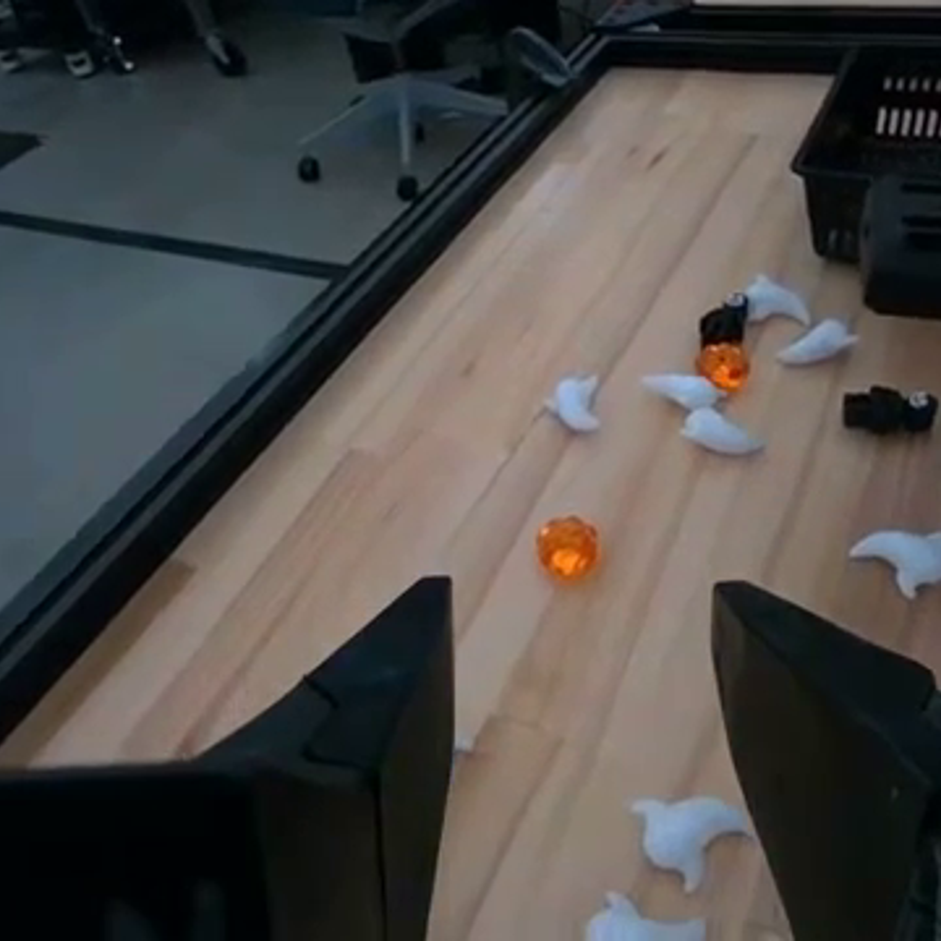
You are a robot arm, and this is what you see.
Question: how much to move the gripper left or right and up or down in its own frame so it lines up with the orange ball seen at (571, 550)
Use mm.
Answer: 1 mm left / 73 mm down.

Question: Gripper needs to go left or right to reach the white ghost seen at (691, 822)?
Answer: Right.

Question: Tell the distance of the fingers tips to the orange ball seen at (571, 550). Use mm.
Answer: 196 mm.

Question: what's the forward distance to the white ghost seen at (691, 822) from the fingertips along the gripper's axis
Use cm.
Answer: 9.4 cm.

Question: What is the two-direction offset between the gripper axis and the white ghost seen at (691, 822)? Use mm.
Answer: 31 mm right / 116 mm down.

